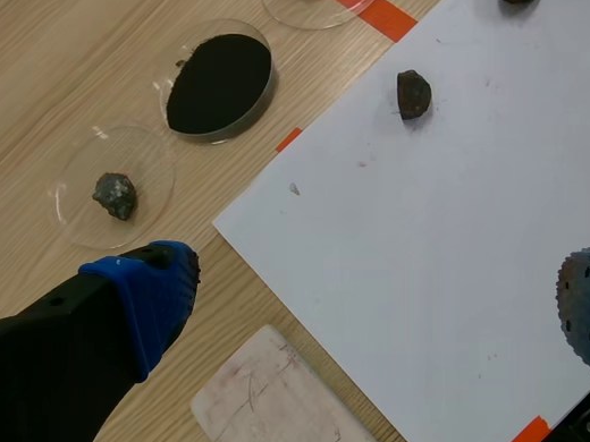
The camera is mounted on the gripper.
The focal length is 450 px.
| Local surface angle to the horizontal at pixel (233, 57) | 3° |
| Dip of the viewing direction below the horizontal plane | 64° |
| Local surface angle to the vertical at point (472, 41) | 89° |
